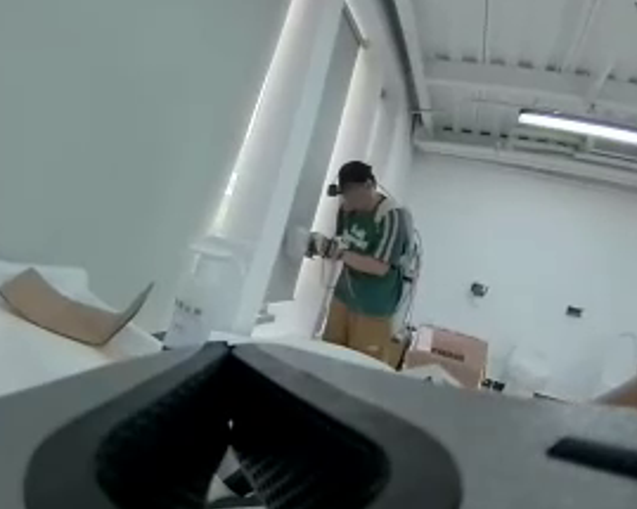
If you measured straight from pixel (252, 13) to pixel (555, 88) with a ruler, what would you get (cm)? Approximately 299.2 cm.
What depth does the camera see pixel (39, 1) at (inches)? Approximately 20.3 in.
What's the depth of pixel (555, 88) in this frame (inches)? Approximately 114.3 in.
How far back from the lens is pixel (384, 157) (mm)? Approximately 3514 mm.
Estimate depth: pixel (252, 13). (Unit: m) Approximately 1.267 m.
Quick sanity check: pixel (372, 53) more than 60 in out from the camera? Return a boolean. True
